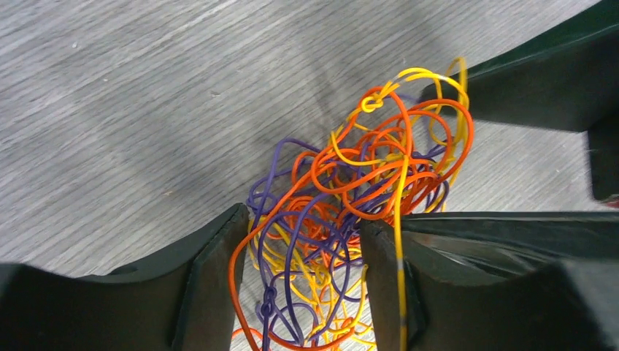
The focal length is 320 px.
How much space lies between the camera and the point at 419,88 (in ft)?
0.591

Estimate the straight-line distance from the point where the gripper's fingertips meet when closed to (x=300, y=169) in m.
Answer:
0.026

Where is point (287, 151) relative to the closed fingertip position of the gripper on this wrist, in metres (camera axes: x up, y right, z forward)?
(0.031, -0.008, 0.013)

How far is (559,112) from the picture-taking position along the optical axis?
140 millimetres

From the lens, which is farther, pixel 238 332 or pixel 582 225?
pixel 238 332

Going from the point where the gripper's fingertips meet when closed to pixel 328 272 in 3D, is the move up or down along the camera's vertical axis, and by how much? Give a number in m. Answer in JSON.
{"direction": "down", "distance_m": 0.028}

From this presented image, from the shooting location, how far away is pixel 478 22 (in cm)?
18.5

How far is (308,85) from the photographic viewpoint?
0.158 m

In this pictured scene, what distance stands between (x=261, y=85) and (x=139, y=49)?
0.053 m

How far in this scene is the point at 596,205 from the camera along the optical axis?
0.872 feet

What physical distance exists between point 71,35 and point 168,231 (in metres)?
0.090

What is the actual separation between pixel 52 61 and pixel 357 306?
18.6 centimetres

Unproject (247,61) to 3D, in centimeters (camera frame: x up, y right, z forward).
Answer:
(5.3, -2.9, 14.6)

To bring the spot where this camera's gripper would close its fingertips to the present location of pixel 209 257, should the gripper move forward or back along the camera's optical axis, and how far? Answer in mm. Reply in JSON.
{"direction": "back", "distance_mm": 63}

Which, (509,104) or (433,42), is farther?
(433,42)

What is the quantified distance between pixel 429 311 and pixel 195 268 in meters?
0.054

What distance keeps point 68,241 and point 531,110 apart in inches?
8.47

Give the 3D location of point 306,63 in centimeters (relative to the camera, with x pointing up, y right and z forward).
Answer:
(5.6, -0.1, 15.5)

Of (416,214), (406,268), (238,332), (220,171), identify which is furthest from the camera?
(238,332)

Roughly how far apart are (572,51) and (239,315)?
0.160 meters

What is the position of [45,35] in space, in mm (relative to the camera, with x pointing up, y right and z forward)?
(54, -101, 119)

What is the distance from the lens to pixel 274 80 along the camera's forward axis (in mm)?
152

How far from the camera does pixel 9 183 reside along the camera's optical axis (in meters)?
0.125

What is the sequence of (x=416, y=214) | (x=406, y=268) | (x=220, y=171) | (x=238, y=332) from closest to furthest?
(x=406, y=268)
(x=416, y=214)
(x=220, y=171)
(x=238, y=332)

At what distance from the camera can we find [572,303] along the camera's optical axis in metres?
0.033

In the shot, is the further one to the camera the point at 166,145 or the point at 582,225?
the point at 166,145

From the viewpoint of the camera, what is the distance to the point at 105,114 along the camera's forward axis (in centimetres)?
13.1
